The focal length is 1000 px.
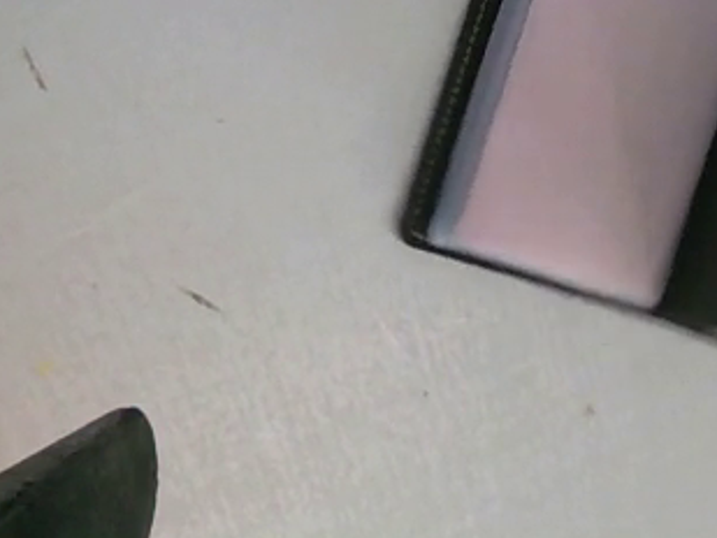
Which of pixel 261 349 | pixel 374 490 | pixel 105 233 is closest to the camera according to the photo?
pixel 105 233

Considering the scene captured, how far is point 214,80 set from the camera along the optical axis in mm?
261

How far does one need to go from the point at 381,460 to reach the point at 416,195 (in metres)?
0.082

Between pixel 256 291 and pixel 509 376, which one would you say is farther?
pixel 509 376

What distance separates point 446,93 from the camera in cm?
28.2

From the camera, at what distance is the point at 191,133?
26.2 cm

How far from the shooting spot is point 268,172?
0.891 ft

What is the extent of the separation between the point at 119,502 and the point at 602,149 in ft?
0.595

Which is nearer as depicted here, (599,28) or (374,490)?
(599,28)

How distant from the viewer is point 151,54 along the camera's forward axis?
0.255 meters

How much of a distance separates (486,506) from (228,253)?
12.1 cm

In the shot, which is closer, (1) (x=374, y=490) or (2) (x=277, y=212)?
(2) (x=277, y=212)

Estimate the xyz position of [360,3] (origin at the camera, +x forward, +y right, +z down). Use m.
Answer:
(0.269, 0.001, -0.070)

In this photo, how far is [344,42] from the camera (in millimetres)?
270

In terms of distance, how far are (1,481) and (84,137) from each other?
152 millimetres

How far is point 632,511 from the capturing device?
1.120 feet

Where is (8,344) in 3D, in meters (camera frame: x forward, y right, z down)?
(0.259, -0.087, 0.019)

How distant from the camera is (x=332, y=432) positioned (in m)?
0.295

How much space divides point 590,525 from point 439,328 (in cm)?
9.7

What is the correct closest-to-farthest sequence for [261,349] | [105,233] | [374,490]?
[105,233] → [261,349] → [374,490]

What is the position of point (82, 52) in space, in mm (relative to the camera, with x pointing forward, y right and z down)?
(250, -66, -52)

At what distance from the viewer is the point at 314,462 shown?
29.5 centimetres

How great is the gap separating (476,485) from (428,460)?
0.021 m
